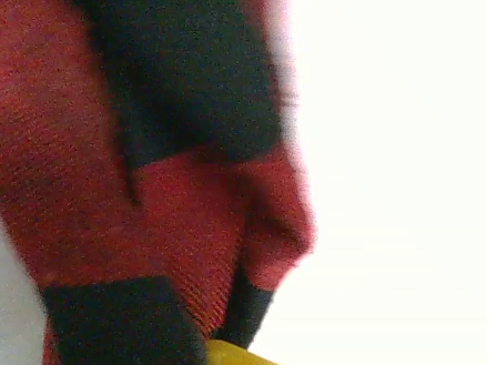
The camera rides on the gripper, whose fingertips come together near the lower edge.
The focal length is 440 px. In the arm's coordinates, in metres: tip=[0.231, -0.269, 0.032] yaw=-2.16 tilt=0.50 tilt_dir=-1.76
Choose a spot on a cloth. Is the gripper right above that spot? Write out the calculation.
Cloth: at (119, 158)
Going straight down, the gripper lands at: (165, 330)
Error right in the image ≈ -0.015 m
Error up in the image ≈ 0.046 m
Image right, in the arm's axes = (cos(yaw), sin(yaw)) = (cos(-2.16), sin(-2.16)) = (-0.556, -0.831)
Image up, in the arm's axes = (-sin(yaw), cos(yaw)) = (0.831, -0.556)
Move = error right × image right + error up × image up = -0.015 × (-0.556, -0.831) + 0.046 × (0.831, -0.556) = (0.047, -0.013) m
Goal = tip + move = (0.231, -0.269) + (0.047, -0.013) = (0.278, -0.282) m
Distance to move = √(0.047² + (-0.013)²) = 0.049 m
Lined up (within 0.02 m)? 0.049 ≥ 0.02, so no
